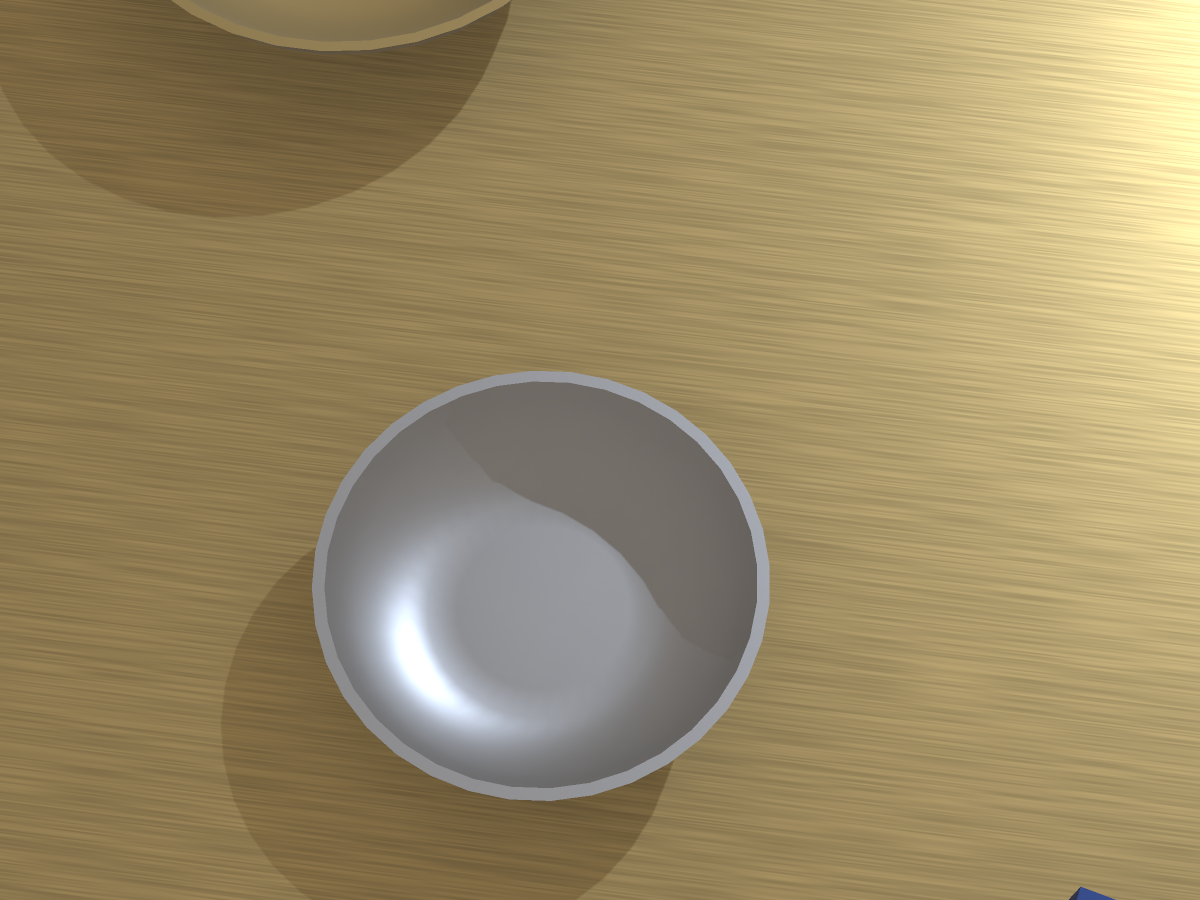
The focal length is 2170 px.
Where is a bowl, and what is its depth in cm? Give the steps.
Position in the image: (541, 585)
Opposite edges: (312, 586), (769, 586)
Size in the image = 769 - 312 = 457 px
Real size ~ 11.0 cm
Depth = focal length * real size / size in the image = 2170 * 11.0 / 457 = 52.2 cm
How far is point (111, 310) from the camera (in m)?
0.58
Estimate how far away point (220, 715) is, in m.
0.53
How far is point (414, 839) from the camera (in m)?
0.52
